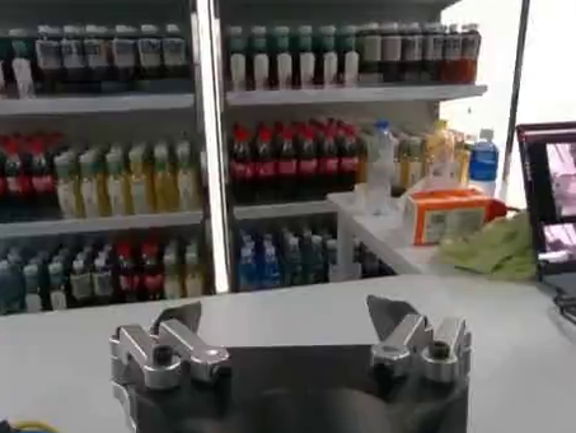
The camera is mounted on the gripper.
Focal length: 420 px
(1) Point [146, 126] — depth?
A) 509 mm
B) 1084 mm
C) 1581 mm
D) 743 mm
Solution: C
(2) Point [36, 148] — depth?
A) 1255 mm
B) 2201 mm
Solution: A
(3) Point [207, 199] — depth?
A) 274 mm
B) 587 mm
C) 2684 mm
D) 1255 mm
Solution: D
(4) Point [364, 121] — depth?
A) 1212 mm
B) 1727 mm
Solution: B
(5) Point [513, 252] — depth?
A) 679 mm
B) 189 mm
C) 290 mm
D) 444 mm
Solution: A
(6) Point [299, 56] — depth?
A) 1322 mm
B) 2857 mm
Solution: A
